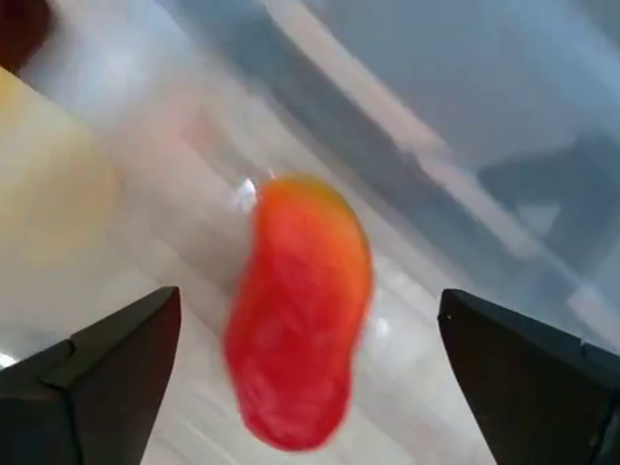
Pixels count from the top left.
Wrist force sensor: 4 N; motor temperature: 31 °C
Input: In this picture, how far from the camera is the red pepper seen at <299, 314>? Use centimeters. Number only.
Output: 19.0
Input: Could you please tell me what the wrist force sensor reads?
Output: 4 N
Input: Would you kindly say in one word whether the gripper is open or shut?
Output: Open
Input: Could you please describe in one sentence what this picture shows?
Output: A shiny, curved red object with an orange and greenish top lies on a pale surface between two dark gripper fingers, with a blurry yellow item to the left and a grey-blue area to the upper right.
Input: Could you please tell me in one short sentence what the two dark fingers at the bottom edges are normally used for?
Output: They are used for grasping and holding objects.
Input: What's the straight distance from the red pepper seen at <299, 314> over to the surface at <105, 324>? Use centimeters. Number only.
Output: 11.9
